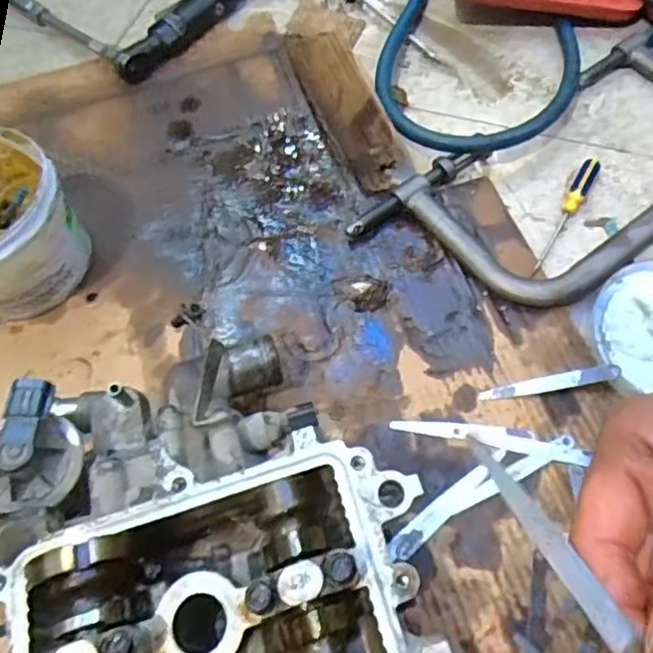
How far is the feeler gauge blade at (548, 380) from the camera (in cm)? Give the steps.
Edge pixels: (477, 396), (620, 371)
True size: about 10.3 cm
Size in pixels = sqrt((620 - 477)^2 + (396 - 371)^2) = 145 px
Focal length: about 630 px
Distance from the camera = focal length * true size / size in pixels = 630 * 10.3 / 145 = 44.8 cm
